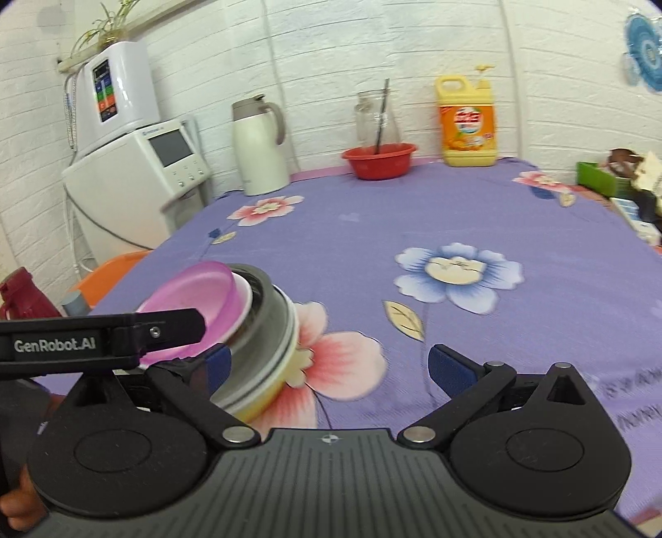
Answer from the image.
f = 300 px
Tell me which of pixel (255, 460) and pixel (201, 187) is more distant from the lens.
Pixel (201, 187).
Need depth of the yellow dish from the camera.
19.2 cm.
